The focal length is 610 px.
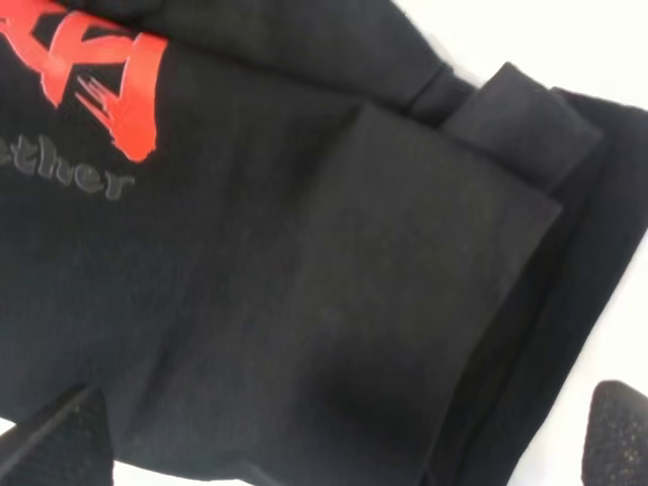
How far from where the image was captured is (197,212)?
18.5cm

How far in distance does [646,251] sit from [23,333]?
0.202 meters

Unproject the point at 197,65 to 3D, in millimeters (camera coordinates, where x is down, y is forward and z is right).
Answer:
(-52, 175, -35)

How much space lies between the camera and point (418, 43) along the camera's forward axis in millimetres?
179

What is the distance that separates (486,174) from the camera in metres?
0.154

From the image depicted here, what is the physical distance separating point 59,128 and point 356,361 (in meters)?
0.111

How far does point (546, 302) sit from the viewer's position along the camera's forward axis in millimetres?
203

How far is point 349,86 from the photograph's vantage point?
18.1 centimetres

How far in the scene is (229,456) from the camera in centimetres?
17.8

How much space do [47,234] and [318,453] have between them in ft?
0.349

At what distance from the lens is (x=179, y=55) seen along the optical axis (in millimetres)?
174

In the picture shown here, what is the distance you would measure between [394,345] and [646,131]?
10.4cm

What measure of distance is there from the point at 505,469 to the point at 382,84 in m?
0.139

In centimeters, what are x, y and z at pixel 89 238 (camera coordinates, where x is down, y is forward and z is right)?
(-0.3, 19.0, -7.2)

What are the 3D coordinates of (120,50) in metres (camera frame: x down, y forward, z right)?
(-0.056, 0.175, -0.057)

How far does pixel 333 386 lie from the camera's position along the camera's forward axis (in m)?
0.164

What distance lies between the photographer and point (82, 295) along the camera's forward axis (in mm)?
193

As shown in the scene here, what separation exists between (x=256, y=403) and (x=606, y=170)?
0.420 feet
